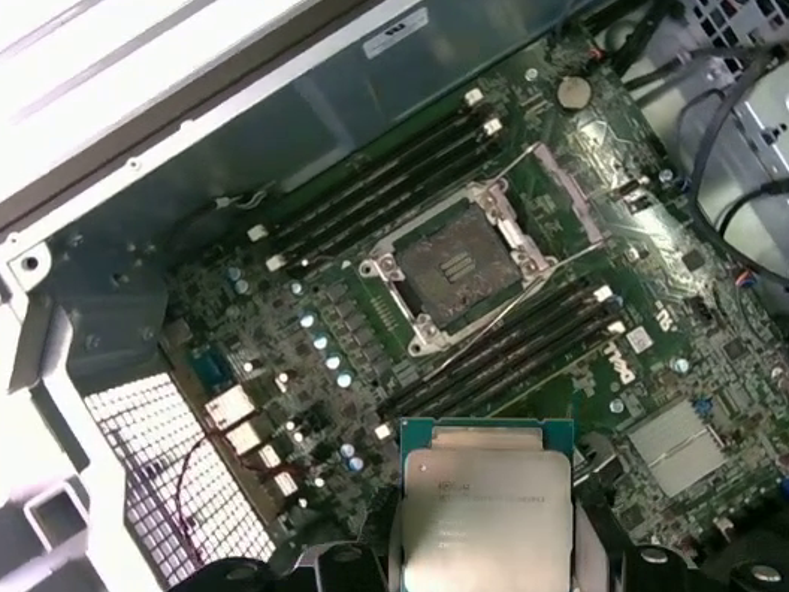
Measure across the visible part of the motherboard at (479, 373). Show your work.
Physical span ≈ 29.8 cm
Edge pixels: (260, 503), (703, 242)
Span in the image = sqrt((703 - 260)^2 + (503 - 242)^2) = 514 px
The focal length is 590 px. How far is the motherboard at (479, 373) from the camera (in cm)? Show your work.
Depth = focal length * physical span / span in the image = 590 * 29.8 / 514 = 34.2 cm
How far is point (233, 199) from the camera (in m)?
0.319
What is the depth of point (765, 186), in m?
0.363
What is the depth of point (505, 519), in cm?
15.0
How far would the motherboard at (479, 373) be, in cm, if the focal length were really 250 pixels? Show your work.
Depth = focal length * physical span / span in the image = 250 * 29.8 / 514 = 14.5 cm
